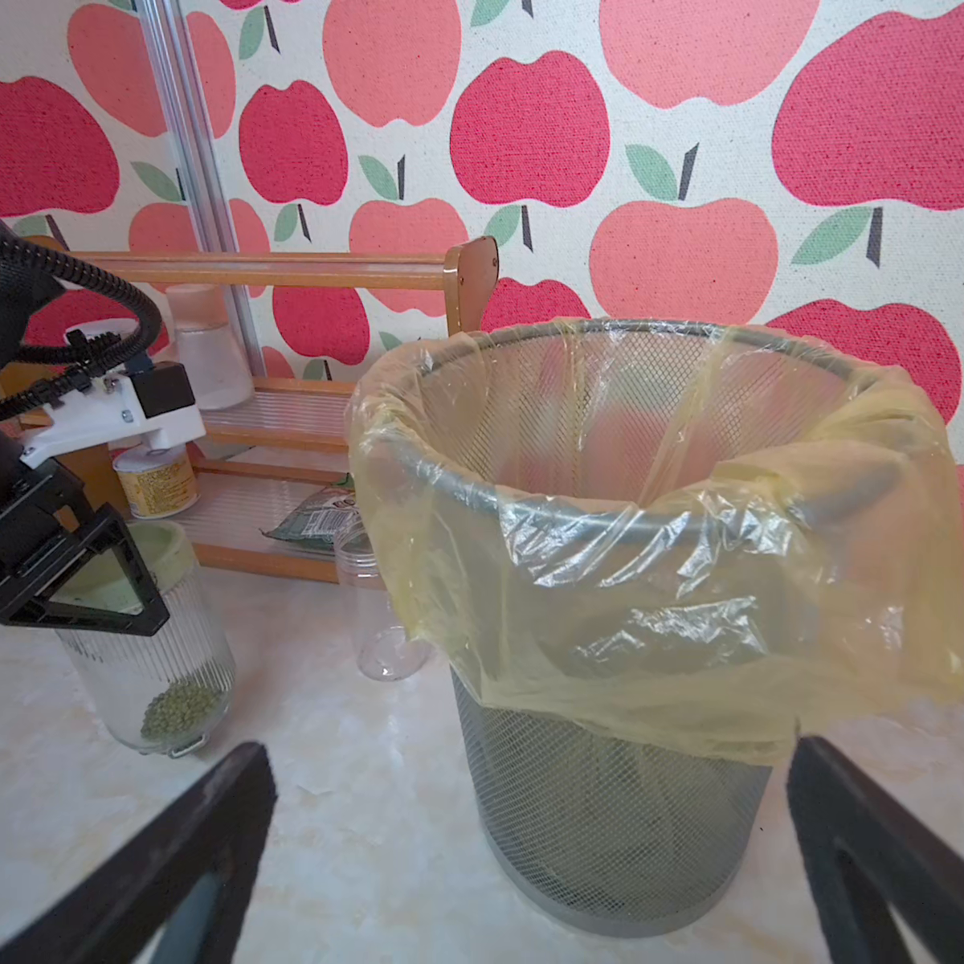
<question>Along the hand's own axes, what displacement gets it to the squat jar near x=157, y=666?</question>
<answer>23.2 cm left / 16.8 cm down / 18.5 cm forward</answer>
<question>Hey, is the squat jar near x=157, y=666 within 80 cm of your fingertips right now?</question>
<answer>yes</answer>
